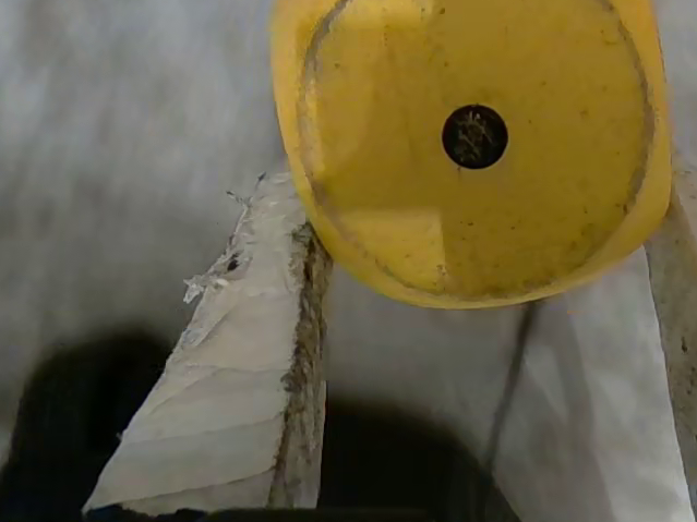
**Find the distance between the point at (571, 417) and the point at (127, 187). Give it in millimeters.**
roughly 390 millimeters

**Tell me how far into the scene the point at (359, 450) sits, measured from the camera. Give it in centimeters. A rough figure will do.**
roughly 57 centimeters

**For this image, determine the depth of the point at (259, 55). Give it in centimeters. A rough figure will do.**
roughly 42 centimeters

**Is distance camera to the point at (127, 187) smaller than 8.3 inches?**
no

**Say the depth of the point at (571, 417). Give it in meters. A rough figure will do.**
roughly 0.58 meters

